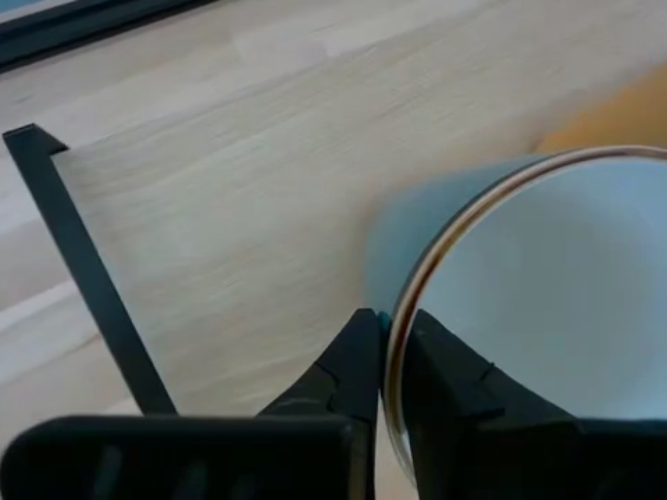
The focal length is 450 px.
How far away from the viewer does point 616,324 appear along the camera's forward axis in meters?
0.133

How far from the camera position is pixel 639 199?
116mm

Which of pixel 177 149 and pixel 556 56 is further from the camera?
pixel 556 56

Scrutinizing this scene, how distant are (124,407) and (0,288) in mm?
116

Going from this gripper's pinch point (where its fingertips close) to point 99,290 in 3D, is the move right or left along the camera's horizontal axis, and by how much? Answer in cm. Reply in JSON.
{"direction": "left", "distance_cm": 9.6}

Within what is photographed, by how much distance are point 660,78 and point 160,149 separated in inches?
7.90

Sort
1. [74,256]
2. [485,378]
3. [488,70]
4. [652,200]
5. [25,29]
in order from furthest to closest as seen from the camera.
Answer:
[25,29], [488,70], [74,256], [652,200], [485,378]

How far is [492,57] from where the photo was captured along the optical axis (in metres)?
0.233

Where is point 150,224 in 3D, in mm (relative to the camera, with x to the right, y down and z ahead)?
(-78, -11, 194)

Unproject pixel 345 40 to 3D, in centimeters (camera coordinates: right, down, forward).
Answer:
(1.0, -16.6, 35.7)

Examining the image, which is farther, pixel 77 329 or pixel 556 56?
pixel 77 329

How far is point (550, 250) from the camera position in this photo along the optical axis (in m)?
0.134

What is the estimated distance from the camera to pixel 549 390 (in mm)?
137

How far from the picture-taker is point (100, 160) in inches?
7.48

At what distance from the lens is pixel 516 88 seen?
0.237m

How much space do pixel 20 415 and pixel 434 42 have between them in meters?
0.352

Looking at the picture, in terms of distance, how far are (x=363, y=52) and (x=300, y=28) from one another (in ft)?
0.522

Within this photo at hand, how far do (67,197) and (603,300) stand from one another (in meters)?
0.181

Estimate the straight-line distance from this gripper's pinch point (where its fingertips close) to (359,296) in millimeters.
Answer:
107

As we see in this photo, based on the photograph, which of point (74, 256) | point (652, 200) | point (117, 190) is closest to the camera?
point (652, 200)

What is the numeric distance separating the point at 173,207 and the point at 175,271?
0.028 m

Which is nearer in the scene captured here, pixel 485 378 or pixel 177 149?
pixel 485 378

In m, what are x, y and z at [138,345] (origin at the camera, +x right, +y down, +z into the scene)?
(-0.070, 0.034, 0.163)

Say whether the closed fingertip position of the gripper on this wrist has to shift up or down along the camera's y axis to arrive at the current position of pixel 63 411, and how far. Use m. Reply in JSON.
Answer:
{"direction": "down", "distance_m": 0.092}

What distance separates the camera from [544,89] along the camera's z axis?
24.1 cm

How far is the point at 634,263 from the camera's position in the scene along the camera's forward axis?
0.419 feet

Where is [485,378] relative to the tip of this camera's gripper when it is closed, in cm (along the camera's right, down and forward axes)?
(1.0, 0.0, -4.0)
